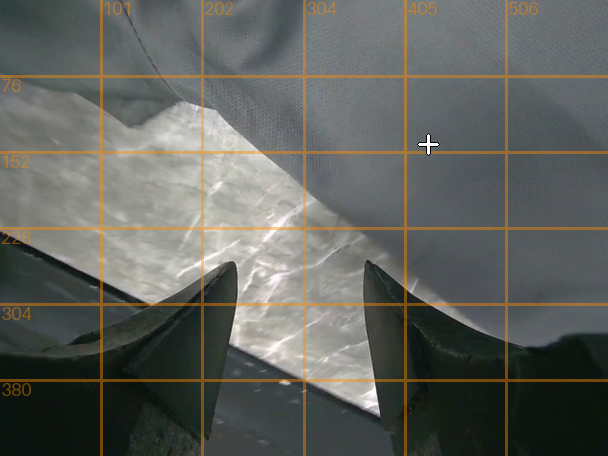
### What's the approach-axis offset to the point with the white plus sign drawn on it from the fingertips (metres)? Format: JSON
{"result_m": 0.048}

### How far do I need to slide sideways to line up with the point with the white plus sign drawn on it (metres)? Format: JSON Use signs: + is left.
{"left_m": -0.055}

